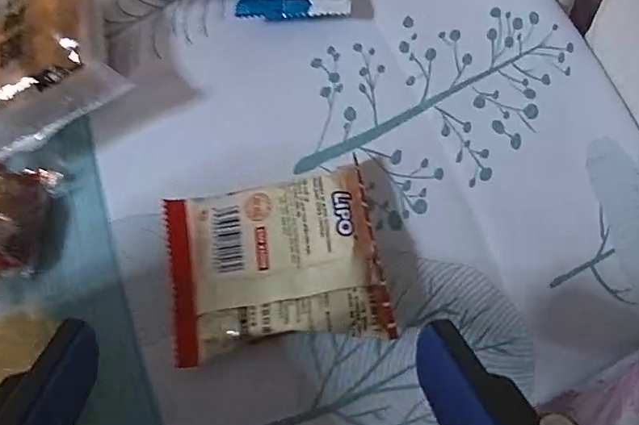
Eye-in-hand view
Question: Can I get the width of the red-trimmed packet located at 284,257?
[A] 0.139 m [B] 0.244 m [C] 0.427 m [D] 0.079 m
Answer: [D]

